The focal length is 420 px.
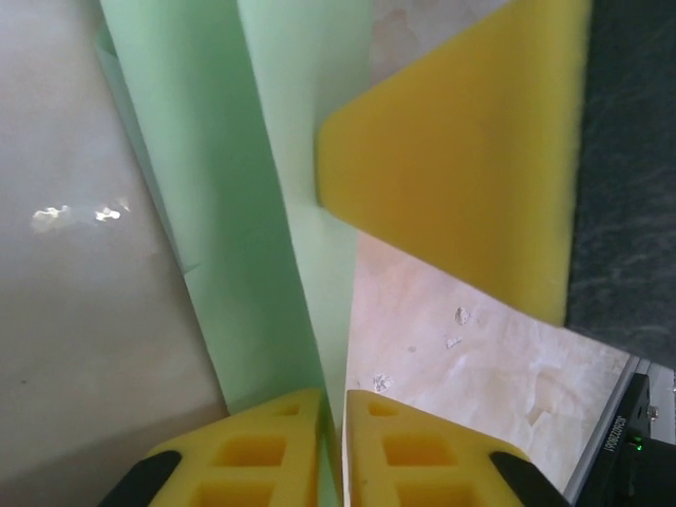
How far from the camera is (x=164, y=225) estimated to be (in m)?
0.074

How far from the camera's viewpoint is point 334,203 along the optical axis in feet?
0.227

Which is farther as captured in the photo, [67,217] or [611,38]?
[67,217]

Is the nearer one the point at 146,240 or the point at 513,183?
the point at 513,183

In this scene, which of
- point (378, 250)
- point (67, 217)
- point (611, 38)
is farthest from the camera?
point (378, 250)

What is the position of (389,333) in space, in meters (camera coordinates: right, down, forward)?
(0.017, 0.022, 0.120)

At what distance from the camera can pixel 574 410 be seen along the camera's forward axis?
24.7cm

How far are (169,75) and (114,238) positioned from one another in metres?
0.028

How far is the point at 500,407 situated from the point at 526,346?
3.4 centimetres

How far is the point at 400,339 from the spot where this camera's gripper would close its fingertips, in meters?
0.037

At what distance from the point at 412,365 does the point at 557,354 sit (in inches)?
5.30

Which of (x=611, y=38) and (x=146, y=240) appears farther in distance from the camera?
(x=146, y=240)

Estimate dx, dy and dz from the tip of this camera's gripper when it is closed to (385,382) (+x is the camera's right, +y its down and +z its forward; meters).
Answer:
(0.015, 0.002, 0.026)

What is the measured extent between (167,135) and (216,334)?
0.037 m

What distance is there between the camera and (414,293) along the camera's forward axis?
5.04 inches

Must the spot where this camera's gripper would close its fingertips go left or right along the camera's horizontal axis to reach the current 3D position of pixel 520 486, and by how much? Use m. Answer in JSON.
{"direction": "right", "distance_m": 0.024}

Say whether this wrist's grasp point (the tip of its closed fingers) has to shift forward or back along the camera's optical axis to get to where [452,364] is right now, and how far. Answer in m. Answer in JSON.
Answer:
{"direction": "forward", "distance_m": 0.051}

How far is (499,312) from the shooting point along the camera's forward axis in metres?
0.170

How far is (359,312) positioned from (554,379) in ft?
0.537

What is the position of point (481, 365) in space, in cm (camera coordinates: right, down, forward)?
(5.8, 4.2, 16.0)

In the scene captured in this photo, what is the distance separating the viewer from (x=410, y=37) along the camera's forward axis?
12.3cm

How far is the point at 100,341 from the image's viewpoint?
67 millimetres

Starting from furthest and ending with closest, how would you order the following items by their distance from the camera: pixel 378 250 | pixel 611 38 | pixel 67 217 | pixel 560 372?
1. pixel 560 372
2. pixel 378 250
3. pixel 67 217
4. pixel 611 38

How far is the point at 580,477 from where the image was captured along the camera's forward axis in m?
0.259

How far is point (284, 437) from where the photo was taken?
0.225ft

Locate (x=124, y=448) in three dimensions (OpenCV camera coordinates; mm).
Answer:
(-35, 33, 70)
